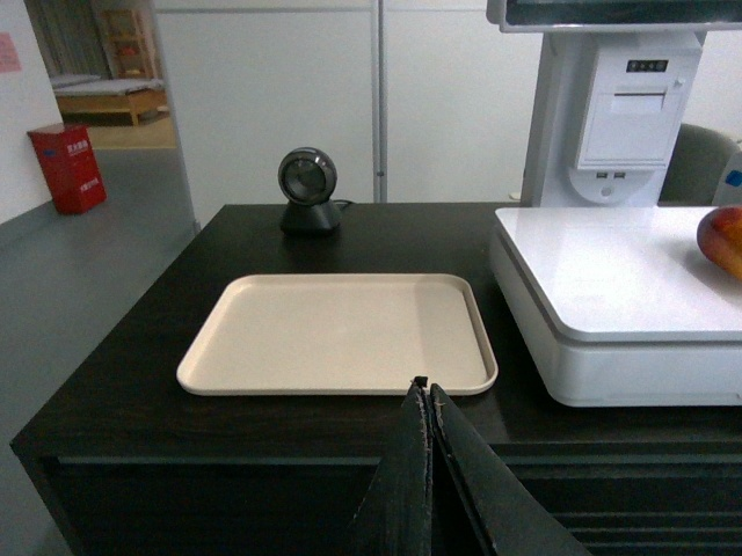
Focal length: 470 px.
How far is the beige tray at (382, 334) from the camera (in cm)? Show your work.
Actual size ≈ 29.8 cm
Edges: (198, 334), (485, 334)
Size in pixels = 485 − 198 = 287 px
Distance = focal length × actual size / size in pixels = 470 × 29.8 / 287 = 48.8 cm
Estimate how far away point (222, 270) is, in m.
0.646
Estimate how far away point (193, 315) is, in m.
0.542
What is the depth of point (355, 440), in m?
0.377
